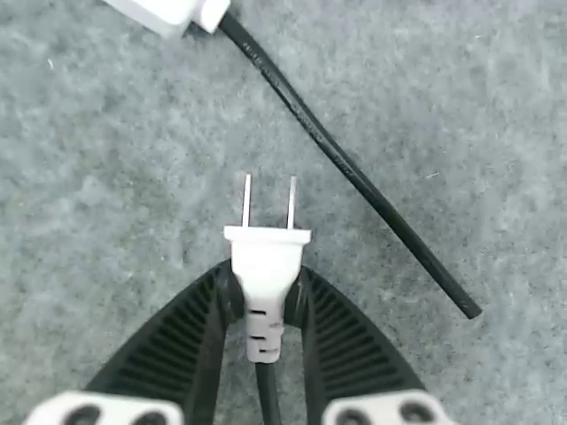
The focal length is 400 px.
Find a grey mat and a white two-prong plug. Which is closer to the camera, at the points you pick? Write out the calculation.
Grey mat: pixel (461, 106), depth ~ 15.8 cm
White two-prong plug: pixel (267, 260), depth ~ 11.5 cm
Comparison: 11.5 < 15.8
Closer to the camera: white two-prong plug
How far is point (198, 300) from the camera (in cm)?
10.6
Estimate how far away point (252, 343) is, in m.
0.123
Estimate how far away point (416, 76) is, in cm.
15.2
